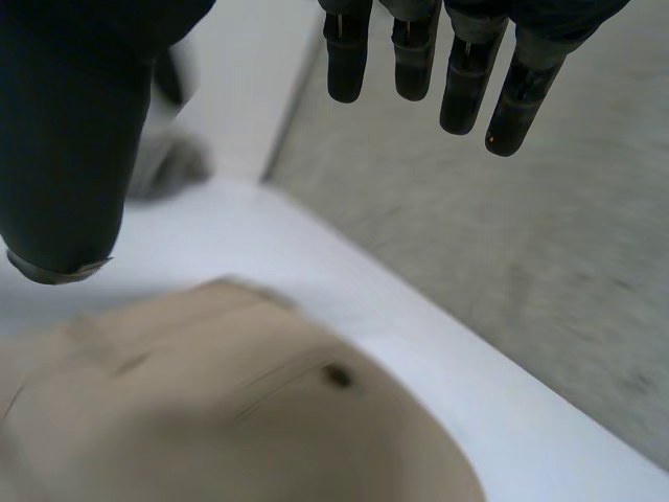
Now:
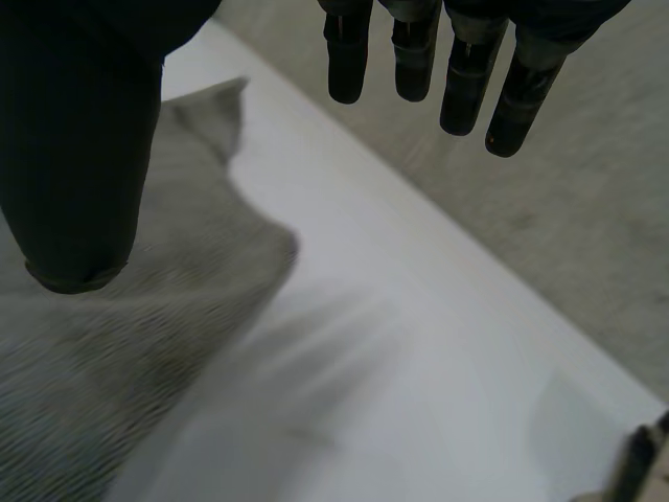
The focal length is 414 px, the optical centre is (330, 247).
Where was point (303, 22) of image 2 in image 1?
[351, 181]
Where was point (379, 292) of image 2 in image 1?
out of view
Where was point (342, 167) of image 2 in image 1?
[404, 331]
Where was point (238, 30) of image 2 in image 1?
[289, 193]
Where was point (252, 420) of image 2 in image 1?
out of view
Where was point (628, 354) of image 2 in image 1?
out of view
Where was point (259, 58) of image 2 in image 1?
[310, 216]
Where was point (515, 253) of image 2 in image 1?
[639, 427]
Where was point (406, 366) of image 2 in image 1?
out of view
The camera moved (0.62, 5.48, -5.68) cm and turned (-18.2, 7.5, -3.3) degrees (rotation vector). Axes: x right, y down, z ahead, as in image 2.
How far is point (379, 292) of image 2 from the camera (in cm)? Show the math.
Match in image 1: out of view, so can't triangulate
Depth by eye ≈ 39.7 cm
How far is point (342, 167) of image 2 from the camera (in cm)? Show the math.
Match in image 1: (404, 331)
Lens distortion: small
Corrected for the turn = (404, 331) rotated by (18.2, -7.5, 3.3) degrees = (347, 200)
Shift in y = 200 − 167 = 33 px
Pixels from centre = 200 − 247 = -47 px
Depth = (focal length × move down − pixels from centre × move ahead) ÷ shift = (414 × 5.48 − (-47) × (-5.68)) ÷ 33 = (2268.72 − 266.96) ÷ 33 = 2001.76 ÷ 33 = 60.7 cm
